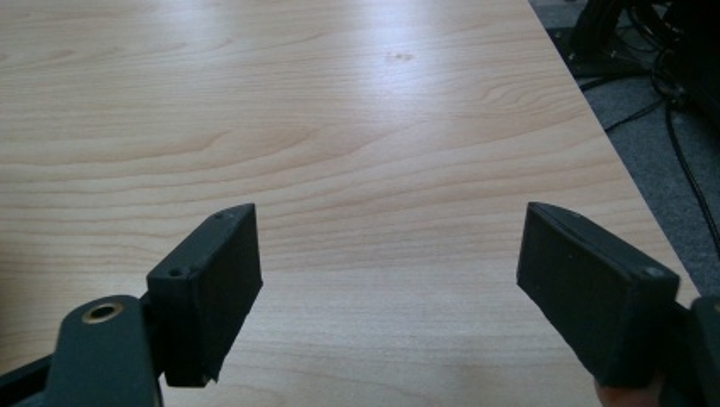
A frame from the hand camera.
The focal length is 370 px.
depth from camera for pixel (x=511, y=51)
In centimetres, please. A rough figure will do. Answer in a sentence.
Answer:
From the lens, pixel (x=511, y=51) is about 24 centimetres away.
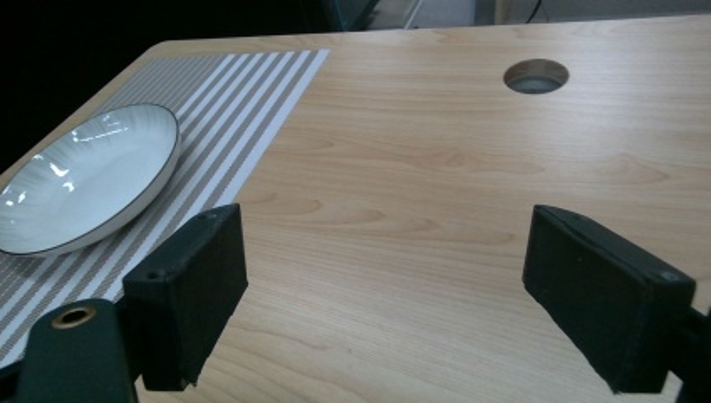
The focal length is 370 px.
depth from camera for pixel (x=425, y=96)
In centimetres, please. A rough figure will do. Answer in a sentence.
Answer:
From the lens, pixel (x=425, y=96) is about 32 centimetres away.
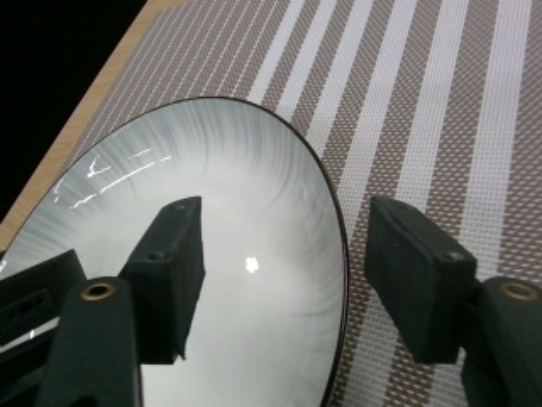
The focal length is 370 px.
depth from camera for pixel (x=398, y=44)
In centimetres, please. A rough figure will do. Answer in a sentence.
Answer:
From the lens, pixel (x=398, y=44) is about 17 centimetres away.
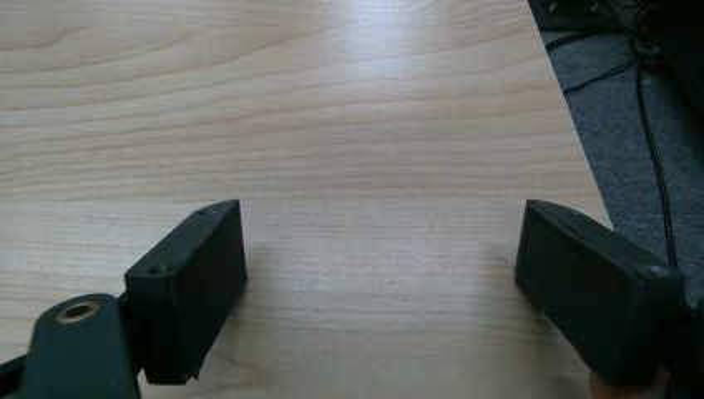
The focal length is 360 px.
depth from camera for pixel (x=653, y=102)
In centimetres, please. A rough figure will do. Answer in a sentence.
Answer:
From the lens, pixel (x=653, y=102) is about 110 centimetres away.
